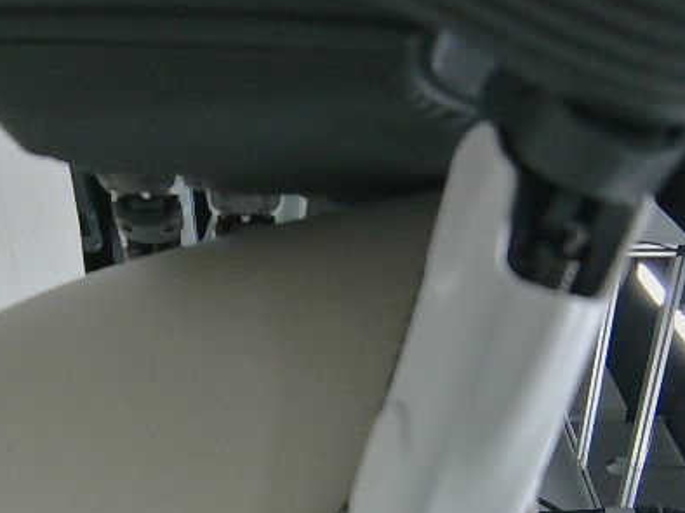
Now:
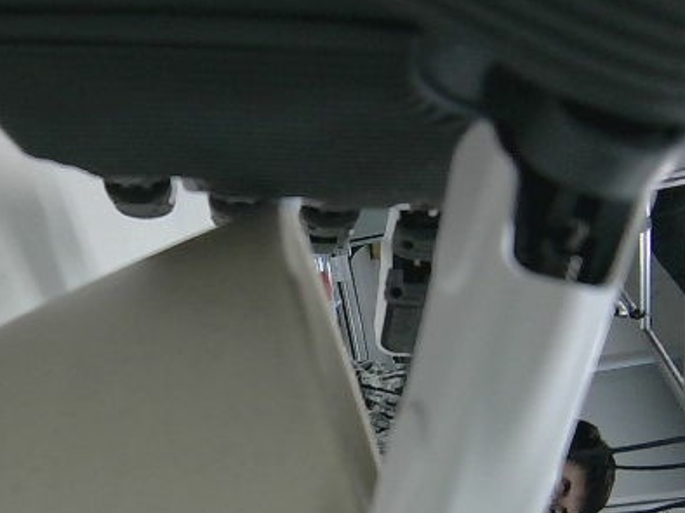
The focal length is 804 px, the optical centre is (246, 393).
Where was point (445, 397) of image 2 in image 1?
moved
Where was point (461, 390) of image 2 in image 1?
moved
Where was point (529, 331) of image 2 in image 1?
moved
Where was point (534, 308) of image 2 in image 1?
moved
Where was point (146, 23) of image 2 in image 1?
on the gripper
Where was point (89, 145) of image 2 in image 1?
on the gripper
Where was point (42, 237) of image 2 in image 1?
out of view
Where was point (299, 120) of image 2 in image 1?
on the gripper
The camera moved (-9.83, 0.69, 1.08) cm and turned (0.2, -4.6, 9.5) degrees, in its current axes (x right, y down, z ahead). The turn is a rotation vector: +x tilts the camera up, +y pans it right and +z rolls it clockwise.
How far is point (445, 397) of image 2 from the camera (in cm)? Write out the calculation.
In image 1: it moved, so can't triangulate
Estimated depth: about 7.8 cm
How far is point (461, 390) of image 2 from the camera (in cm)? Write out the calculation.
In image 1: it moved, so can't triangulate
Estimated depth: about 7.6 cm
